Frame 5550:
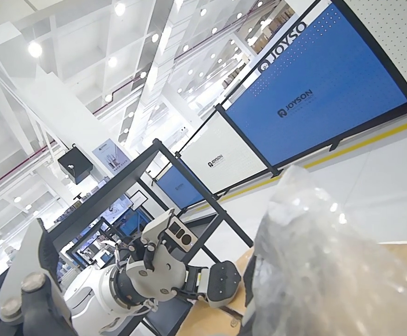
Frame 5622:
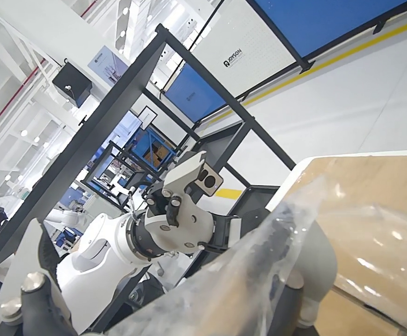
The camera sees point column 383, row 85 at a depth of 1568 millimetres.
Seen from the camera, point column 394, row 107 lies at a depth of 1381 millimetres.
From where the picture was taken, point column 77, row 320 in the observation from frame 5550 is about 270 millimetres away.
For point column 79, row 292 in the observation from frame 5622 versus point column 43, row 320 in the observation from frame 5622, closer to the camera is point column 43, row 320 in the observation from frame 5622.
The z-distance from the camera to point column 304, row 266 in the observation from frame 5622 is 84 millimetres.
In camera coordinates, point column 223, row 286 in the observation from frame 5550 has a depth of 266 millimetres.
